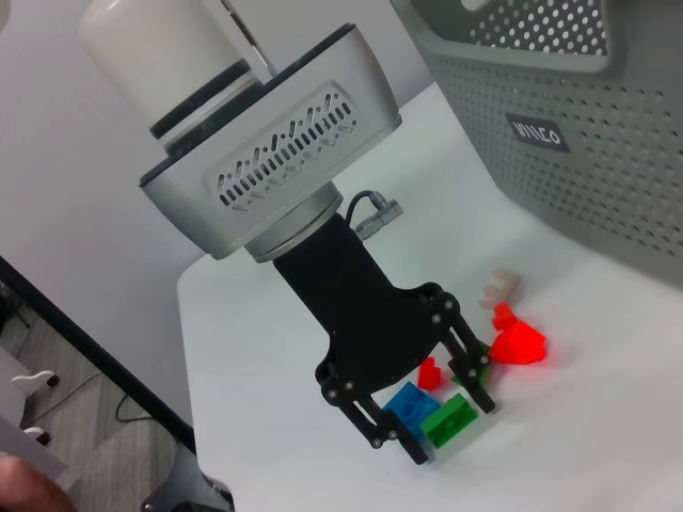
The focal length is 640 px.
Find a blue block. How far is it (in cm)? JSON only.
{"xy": [411, 404], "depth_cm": 40.7}
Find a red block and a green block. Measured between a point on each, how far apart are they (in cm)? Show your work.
Red block: at (520, 344), depth ≈ 39.2 cm
Green block: at (456, 413), depth ≈ 38.3 cm
Offset in the image plane ≈ 5.7 cm
Depth offset = 39.2 - 38.3 = 0.9 cm
Total distance = √(offset in the image plane² + depth offset²) = √(5.7² + 0.9²) = 5.8 cm
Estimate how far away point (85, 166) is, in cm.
74.7
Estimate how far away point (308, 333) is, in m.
0.558
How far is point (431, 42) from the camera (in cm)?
42.2
